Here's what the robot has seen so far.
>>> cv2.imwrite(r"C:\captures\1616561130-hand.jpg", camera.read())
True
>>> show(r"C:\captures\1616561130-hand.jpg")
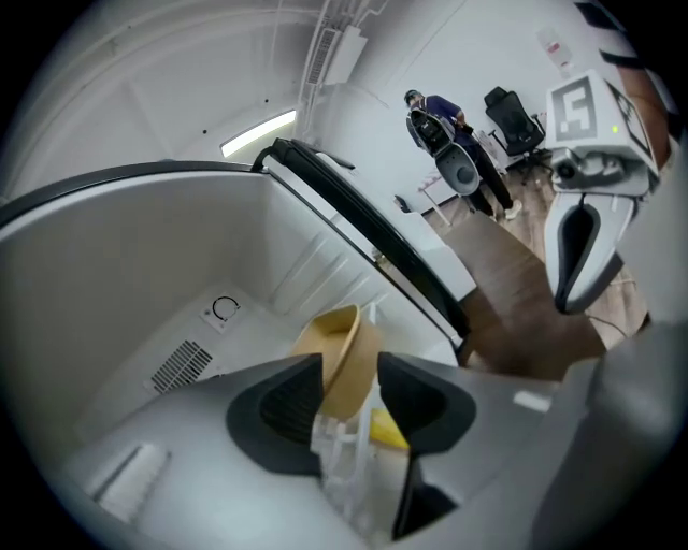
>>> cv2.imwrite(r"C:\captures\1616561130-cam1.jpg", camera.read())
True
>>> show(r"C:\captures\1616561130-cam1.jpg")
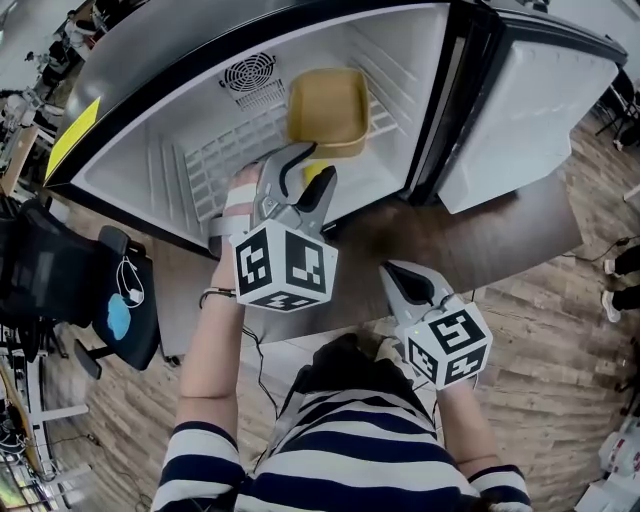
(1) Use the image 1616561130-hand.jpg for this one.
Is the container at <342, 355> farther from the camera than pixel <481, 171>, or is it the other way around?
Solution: Pixel <481, 171>.
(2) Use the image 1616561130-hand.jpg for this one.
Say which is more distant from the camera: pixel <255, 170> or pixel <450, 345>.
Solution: Pixel <450, 345>.
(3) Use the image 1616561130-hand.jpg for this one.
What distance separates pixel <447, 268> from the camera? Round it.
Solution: 26 cm.
